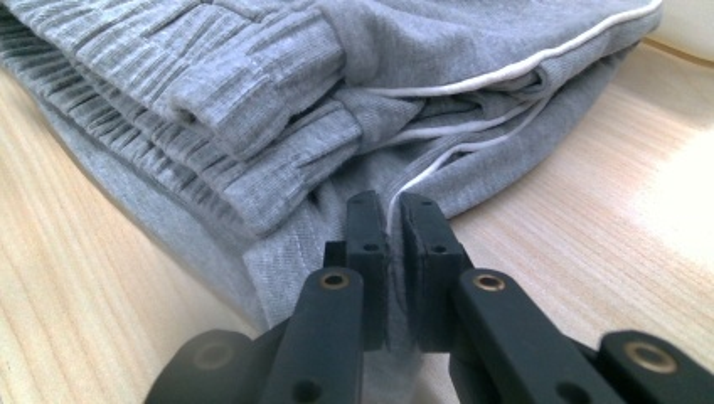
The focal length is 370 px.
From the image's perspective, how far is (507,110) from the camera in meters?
0.110

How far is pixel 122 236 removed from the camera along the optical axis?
0.122 metres

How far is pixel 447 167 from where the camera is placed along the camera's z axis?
101mm

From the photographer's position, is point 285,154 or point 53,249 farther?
point 53,249

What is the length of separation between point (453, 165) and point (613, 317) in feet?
0.208

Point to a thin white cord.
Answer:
(499, 76)

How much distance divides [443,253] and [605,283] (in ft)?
0.227

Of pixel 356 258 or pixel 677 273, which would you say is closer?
pixel 356 258

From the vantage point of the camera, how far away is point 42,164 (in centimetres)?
13.6

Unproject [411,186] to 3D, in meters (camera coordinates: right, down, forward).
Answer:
(0.015, -0.004, 0.099)

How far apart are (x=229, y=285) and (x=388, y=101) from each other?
0.207 ft

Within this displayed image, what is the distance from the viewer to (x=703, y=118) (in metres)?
0.143

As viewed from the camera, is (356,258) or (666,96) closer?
(356,258)

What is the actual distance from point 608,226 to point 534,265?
0.031 m

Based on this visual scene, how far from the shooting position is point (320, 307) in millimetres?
63

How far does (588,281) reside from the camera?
0.109m

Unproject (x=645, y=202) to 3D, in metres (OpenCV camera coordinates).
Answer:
(0.098, 0.001, 0.123)

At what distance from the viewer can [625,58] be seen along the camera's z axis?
16.3 centimetres
